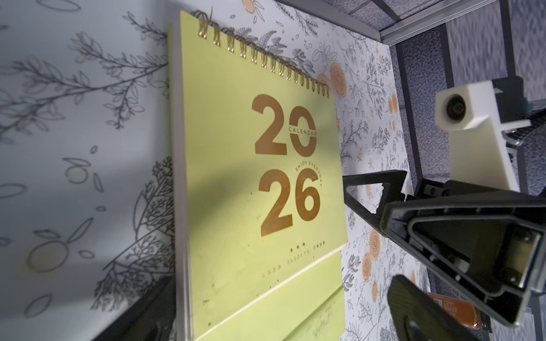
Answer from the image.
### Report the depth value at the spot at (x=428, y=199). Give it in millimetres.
Looks like 121 millimetres.

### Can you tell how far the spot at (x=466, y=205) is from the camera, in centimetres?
Around 11.3 centimetres.

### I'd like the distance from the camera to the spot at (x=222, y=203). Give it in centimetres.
10.8 centimetres.

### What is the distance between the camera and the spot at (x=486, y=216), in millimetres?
Approximately 112 millimetres.

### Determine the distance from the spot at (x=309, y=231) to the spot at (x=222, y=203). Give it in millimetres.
It comes to 78 millimetres.

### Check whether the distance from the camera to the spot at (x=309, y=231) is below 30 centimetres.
Yes

